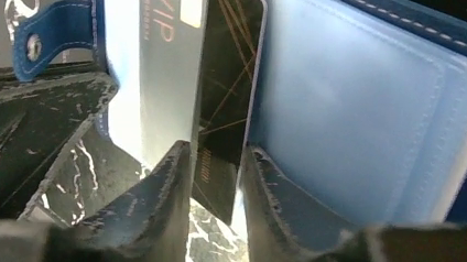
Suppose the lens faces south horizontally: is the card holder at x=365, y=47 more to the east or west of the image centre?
west

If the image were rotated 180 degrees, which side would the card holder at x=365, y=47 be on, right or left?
left

